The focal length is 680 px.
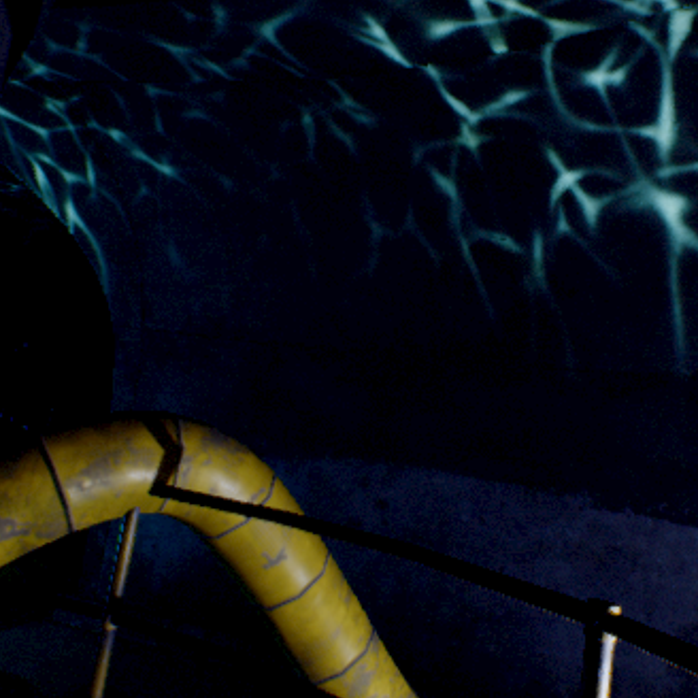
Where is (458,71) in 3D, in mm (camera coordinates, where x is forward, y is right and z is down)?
(4111, 689, -1708)

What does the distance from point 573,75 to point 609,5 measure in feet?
2.16

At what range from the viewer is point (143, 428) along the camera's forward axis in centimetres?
283

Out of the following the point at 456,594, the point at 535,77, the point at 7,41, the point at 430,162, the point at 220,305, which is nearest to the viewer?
the point at 7,41

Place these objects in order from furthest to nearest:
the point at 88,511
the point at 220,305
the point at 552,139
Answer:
the point at 220,305 → the point at 552,139 → the point at 88,511

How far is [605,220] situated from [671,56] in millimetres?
1186

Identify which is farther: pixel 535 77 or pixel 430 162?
pixel 430 162

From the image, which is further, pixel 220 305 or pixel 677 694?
pixel 220 305

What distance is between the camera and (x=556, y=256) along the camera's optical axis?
4725 mm

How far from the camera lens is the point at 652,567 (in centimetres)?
432

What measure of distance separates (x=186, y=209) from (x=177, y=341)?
1.26 m

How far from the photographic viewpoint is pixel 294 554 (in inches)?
124

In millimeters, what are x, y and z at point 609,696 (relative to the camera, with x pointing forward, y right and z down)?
(4368, 1746, 2316)

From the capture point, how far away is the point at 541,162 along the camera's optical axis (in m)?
4.39

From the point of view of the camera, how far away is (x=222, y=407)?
6.46 metres

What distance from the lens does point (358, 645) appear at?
3.32 metres

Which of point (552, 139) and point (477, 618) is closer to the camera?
point (552, 139)

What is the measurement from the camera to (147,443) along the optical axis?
9.17 ft

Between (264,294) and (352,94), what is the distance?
2.16m

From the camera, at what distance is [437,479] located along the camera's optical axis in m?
5.45

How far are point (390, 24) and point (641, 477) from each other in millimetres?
3281

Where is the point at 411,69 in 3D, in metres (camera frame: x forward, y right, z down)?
(4.23, 0.41, -1.76)

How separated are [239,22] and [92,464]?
2669 mm
